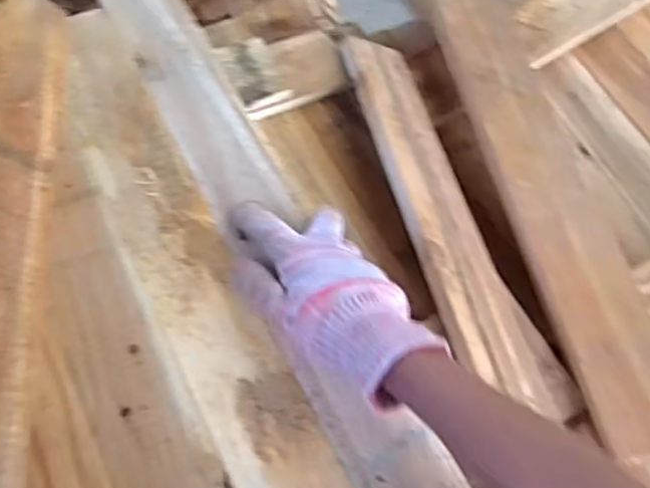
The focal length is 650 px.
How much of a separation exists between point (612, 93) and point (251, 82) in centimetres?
44.4

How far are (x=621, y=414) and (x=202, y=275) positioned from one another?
1.151ft

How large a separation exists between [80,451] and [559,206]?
0.458 m

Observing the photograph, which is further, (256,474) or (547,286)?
(547,286)

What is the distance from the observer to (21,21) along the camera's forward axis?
0.514m

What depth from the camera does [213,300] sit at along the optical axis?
48.7 centimetres

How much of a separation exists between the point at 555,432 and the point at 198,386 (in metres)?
0.229

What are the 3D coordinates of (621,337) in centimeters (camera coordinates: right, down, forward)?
(24.6, 7.7, 58.6)

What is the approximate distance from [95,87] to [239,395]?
0.291 metres

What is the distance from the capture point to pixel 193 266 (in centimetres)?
49.4

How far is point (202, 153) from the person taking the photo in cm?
53.8

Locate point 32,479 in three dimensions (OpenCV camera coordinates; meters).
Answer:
(-0.189, 0.152, 0.413)

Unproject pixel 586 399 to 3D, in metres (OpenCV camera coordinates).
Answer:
(0.211, 0.126, 0.571)

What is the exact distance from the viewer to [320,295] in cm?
44.5

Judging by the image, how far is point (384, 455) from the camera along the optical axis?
46.8 cm

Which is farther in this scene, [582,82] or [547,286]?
[582,82]

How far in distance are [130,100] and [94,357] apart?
8.85 inches

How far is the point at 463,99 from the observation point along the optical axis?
0.695 meters

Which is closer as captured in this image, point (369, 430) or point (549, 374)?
point (369, 430)

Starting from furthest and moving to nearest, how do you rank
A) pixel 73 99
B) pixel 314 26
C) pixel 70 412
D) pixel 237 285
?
pixel 314 26 > pixel 73 99 > pixel 237 285 > pixel 70 412

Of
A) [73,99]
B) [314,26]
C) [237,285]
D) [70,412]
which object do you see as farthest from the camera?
[314,26]

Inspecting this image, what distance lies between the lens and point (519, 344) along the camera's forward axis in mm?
559

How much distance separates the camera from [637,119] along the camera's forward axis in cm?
78.6
